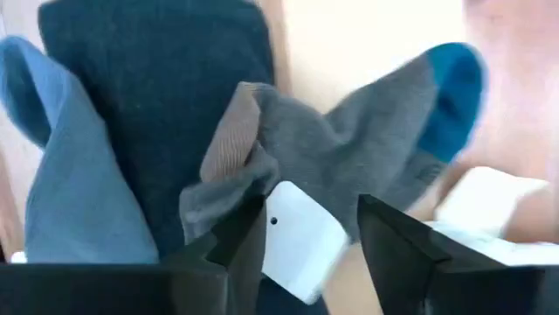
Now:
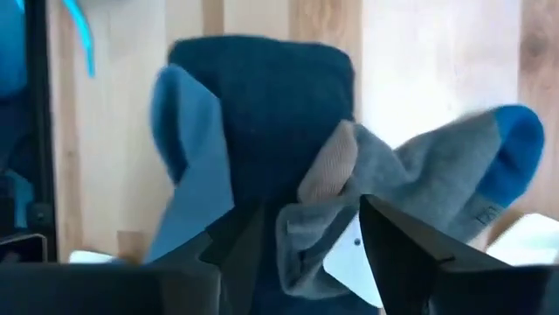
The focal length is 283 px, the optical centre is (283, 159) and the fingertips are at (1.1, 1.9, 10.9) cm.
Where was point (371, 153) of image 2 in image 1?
[284, 117]
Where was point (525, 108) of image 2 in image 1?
[460, 46]
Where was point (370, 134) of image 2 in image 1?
[279, 95]
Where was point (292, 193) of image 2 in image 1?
[195, 170]
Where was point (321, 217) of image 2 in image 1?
[229, 195]
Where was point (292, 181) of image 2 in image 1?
[194, 156]
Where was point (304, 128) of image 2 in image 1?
[200, 96]
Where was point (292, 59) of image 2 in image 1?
[179, 16]
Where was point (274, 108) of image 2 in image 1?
[162, 77]
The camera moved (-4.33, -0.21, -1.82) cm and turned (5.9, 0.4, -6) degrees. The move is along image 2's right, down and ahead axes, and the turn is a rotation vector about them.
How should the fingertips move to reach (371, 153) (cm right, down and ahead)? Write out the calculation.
Same point in image 1: (284, 117)
Lens distortion: small
Without the rotation = (284, 117) rotated by (-5.9, -0.4, 6) degrees = (285, 147)
Parallax in x = 285 − 371 = -86 px
Pixels from centre = 285 − 283 = 2 px
Depth = (focal length × move right − pixels from centre × move ahead) / parallax = (283 × (-4.33) − 2 × (-1.82)) / (-86) = (-1225.39 − (-3.64)) / (-86) = -1221.75 / (-86) = 14.2 cm
Right of the camera = (x − centre x) × depth / focal length = (371 − 283) × 14.2 / 283 = 4.4 cm
Down from the camera = (y − centre y) × depth / focal length = (153 − 159) × 14.2 / 283 = -0.3 cm
Offset = (right, down, depth) − fingertips = (4.4, -0.3, 14.2) − (1.1, 1.9, 10.9) = (3.3, -2.2, 3.3) cm
Between the fingers? no
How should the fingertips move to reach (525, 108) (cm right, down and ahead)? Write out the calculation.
Same point in image 1: (460, 46)
Lens distortion: small
Without the rotation = (460, 46) rotated by (-5.9, -0.4, 6) degrees = (461, 97)
Parallax in x = 461 − 525 = -64 px
Pixels from centre = 461 − 283 = 178 px
Depth = (focal length × move right − pixels from centre × move ahead) / parallax = (283 × (-4.33) − 178 × (-1.82)) / (-64) = (-1225.39 − (-323.96)) / (-64) = -901.43 / (-64) = 14.1 cm
Right of the camera ≈ 12.2 cm
Down from the camera ≈ -2.6 cm
Offset = (right, down, depth) − fingertips = (12.2, -2.6, 14.1) − (1.1, 1.9, 10.9) = (11.1, -4.5, 3.2) cm
Between the fingers? no
